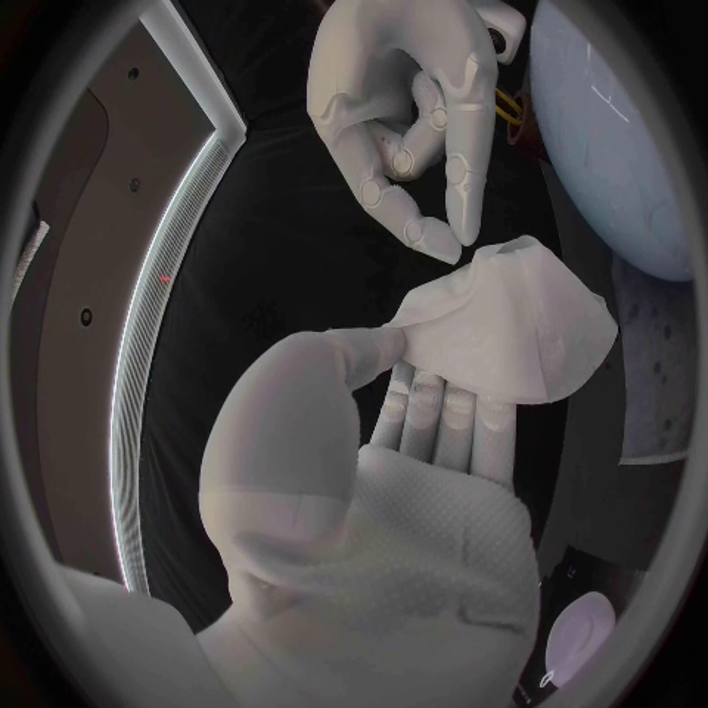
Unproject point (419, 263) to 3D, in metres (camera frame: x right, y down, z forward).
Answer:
(0.196, -0.231, 0.592)

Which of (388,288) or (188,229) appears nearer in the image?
(388,288)

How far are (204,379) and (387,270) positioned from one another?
0.799m

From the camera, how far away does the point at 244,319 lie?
70.3 centimetres

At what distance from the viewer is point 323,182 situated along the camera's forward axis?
0.750 metres

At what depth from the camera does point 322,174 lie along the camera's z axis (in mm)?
763

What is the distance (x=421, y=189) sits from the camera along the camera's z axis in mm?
598

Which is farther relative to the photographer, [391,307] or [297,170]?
[297,170]

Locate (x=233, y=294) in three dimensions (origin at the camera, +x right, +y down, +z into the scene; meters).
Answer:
(-0.518, -0.205, 0.742)

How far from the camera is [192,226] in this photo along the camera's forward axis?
2.980 feet

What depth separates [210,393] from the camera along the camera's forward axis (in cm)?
68.2

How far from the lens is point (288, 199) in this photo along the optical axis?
0.778 metres

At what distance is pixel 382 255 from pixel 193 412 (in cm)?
91.4

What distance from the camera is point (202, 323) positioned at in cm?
76.0

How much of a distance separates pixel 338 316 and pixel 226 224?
82.0cm

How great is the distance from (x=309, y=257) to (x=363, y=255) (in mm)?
203

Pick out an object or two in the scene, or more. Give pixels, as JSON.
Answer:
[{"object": "mask", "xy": [509, 332]}]
